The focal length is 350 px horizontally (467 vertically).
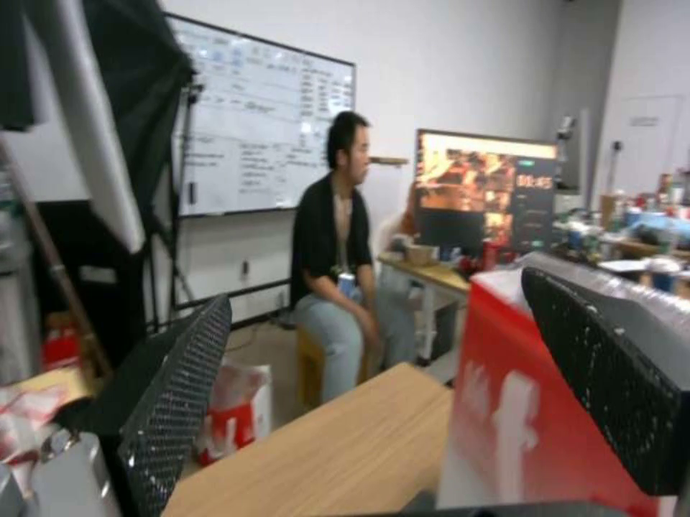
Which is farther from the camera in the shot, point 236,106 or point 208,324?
point 236,106

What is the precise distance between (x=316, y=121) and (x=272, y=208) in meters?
0.638

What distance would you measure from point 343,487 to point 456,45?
404.8cm

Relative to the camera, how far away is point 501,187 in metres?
1.476

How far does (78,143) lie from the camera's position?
95.1cm

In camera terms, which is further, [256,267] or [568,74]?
[568,74]

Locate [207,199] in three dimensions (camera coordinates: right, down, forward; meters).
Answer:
(-0.895, -0.307, 2.278)

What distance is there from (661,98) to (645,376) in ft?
19.505

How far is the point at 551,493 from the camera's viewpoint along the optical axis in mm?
309

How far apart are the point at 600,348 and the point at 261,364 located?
2.527m

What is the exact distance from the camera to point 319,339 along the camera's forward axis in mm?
1698

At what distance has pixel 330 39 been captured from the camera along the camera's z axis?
2.792m

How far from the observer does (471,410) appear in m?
0.373

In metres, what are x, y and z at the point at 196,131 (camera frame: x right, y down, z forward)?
(-0.923, -0.614, 2.172)

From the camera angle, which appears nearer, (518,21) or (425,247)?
(425,247)

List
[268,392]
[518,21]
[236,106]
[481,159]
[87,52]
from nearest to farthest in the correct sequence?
1. [87,52]
2. [481,159]
3. [268,392]
4. [236,106]
5. [518,21]

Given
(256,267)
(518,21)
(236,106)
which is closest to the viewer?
(236,106)

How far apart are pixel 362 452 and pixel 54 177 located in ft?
7.222

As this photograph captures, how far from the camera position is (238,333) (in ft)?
9.229

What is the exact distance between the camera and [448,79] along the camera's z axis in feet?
12.502

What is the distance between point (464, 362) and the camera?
37.8 centimetres

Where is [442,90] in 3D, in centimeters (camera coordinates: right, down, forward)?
(106.6, -139.4, 377.4)

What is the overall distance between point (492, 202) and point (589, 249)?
1109mm
